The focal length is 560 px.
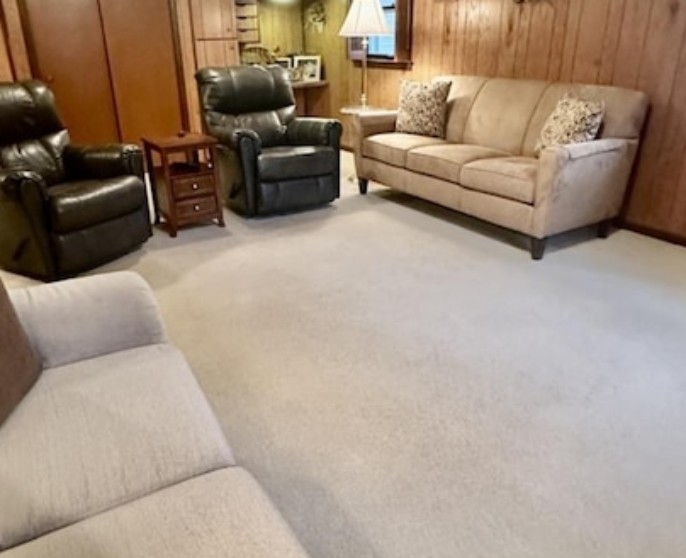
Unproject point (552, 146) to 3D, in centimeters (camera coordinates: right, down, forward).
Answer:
(120, -76, 328)

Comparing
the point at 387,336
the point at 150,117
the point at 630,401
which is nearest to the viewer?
the point at 630,401

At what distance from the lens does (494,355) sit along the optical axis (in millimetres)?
2422

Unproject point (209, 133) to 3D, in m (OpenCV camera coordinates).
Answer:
(-1.04, -1.13, 4.36)

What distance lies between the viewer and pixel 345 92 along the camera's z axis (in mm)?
6574

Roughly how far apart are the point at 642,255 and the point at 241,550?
330cm

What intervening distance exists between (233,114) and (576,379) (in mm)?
3356

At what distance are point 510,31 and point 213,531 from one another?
4504 mm

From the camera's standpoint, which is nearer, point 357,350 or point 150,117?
point 357,350

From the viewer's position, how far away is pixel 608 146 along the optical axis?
3.45m

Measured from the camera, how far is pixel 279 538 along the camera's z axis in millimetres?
1012

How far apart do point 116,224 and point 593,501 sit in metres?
2.90

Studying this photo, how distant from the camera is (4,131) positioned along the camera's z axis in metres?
3.46

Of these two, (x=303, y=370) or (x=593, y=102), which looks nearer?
(x=303, y=370)

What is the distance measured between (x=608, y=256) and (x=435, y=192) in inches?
48.3

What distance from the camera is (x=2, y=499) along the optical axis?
1.09 meters

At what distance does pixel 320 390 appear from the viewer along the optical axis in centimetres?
218

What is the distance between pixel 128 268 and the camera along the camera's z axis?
3329 millimetres

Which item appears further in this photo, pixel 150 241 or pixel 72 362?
pixel 150 241

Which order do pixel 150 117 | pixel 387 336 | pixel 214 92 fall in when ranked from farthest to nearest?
pixel 150 117 > pixel 214 92 > pixel 387 336

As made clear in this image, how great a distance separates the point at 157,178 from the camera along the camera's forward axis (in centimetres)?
391

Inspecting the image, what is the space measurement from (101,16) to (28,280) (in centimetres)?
311

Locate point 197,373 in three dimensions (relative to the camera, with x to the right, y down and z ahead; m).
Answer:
(-0.60, 0.39, 2.29)
